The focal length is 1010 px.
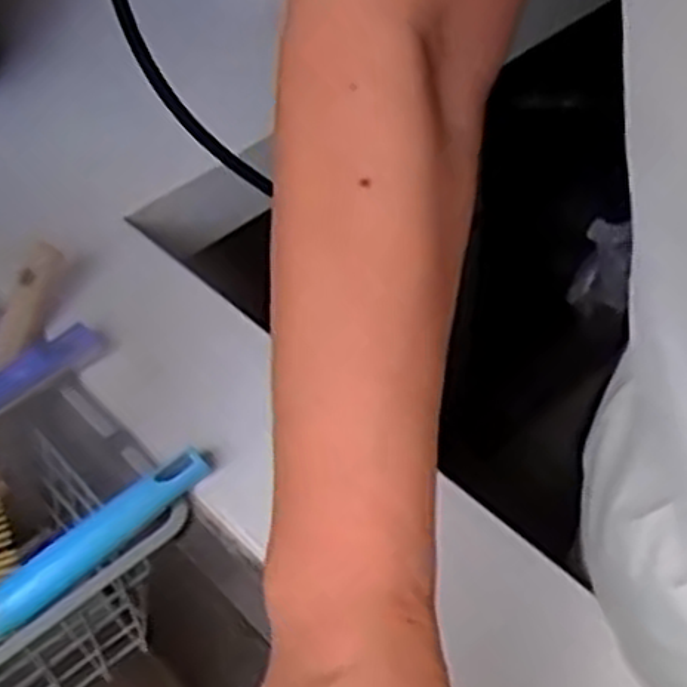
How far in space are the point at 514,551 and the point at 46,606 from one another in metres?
0.220

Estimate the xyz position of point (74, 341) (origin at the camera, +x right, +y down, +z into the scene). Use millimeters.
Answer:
(-149, -1, 554)

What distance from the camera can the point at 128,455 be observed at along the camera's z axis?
0.526 meters

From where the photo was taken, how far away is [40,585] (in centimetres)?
47.3

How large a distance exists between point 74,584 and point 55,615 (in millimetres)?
17

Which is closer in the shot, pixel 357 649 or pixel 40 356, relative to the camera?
pixel 357 649

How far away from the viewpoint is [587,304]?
125.5 centimetres

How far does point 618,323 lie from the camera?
125.5 centimetres

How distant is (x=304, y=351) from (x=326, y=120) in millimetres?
74

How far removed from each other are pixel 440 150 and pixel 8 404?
314 mm

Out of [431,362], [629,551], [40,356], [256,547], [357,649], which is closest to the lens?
[357,649]

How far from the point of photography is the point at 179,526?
1.614 feet

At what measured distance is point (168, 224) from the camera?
26.49 inches

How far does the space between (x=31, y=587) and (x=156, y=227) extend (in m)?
0.274

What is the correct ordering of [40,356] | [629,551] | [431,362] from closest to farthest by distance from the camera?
[431,362] → [629,551] → [40,356]

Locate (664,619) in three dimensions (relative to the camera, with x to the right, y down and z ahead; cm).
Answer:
(11.2, 9.7, 35.4)

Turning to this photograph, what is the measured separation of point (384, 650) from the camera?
0.279 meters

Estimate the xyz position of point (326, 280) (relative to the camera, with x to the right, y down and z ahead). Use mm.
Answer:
(-6, -20, 329)

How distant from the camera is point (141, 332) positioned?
0.571m

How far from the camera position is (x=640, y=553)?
363 millimetres

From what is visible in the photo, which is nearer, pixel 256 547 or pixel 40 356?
pixel 256 547

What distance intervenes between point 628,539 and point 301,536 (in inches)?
5.27
